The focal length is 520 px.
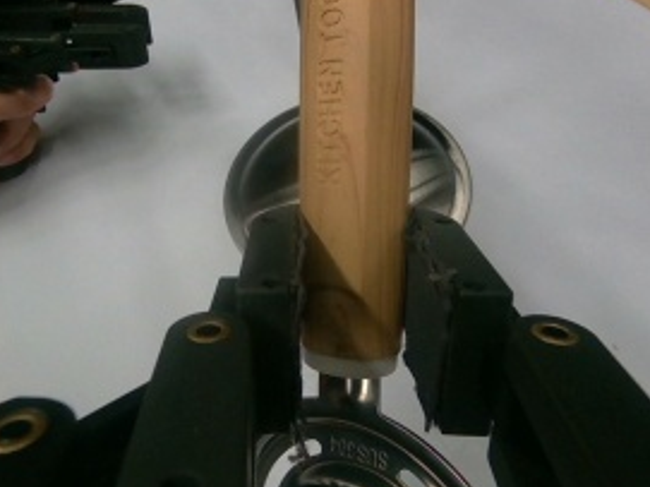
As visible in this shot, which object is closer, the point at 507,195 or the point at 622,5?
the point at 507,195

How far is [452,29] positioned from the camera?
381mm

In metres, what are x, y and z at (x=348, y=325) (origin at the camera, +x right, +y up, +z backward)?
(0.004, -0.015, -0.098)

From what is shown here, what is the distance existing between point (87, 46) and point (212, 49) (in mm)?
137

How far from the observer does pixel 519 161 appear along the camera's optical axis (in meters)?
0.315

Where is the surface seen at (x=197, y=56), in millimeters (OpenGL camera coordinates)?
(-100, 147, -399)

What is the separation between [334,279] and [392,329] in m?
0.015

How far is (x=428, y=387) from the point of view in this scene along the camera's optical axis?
0.085 m

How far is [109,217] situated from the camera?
12.91 inches

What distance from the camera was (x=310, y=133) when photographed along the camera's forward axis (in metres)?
0.103

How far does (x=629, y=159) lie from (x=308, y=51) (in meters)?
0.272

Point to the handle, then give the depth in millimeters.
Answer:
(356, 145), 96 millimeters

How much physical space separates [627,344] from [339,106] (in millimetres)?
223

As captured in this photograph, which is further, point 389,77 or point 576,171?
point 576,171

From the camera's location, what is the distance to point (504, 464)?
2.86 inches

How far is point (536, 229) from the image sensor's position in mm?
290

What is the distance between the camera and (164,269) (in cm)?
30.3

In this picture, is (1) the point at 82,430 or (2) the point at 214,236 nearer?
(1) the point at 82,430
